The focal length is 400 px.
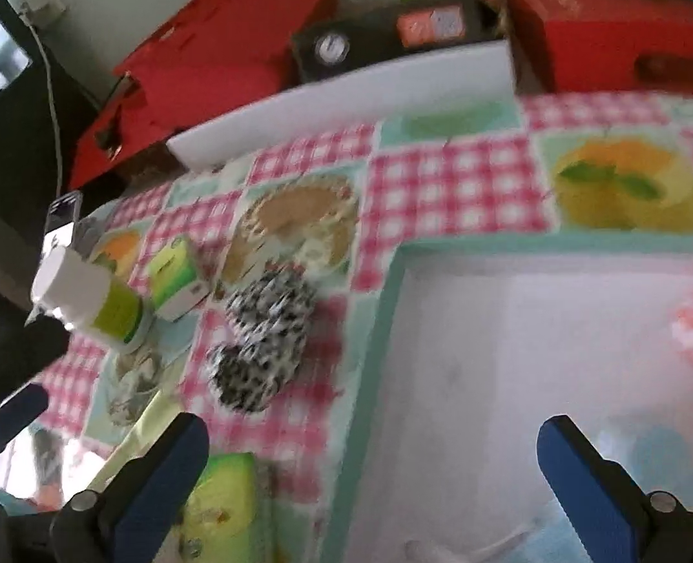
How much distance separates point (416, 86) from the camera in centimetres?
33.9

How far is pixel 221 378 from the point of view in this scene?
195 mm

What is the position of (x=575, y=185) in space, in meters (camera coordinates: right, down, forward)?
(0.146, -0.064, 0.220)

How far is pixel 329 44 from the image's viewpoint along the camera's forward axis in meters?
0.33

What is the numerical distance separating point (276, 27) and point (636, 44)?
0.38 metres

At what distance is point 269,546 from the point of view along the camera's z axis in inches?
6.45

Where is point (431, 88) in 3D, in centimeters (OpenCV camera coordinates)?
(7.7, -18.3, 33.8)

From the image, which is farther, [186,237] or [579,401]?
[186,237]

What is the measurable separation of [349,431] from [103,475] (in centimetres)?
19.7

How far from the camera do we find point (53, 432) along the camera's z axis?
0.961ft

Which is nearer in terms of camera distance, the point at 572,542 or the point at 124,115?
the point at 572,542

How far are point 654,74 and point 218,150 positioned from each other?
0.50 meters

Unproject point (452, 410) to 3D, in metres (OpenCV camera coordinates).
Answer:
(0.050, 0.061, 0.176)

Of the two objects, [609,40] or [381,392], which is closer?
[381,392]

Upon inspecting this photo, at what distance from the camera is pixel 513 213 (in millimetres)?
228

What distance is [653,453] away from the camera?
0.11 m

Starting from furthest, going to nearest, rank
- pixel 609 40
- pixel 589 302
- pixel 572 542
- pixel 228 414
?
pixel 609 40 > pixel 228 414 > pixel 589 302 > pixel 572 542

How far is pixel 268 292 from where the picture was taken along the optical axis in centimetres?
23.2

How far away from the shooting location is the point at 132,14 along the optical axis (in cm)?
55.8

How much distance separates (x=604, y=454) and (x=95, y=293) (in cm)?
32.8

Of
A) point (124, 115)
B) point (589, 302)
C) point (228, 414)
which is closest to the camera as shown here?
point (589, 302)

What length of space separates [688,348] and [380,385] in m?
0.15
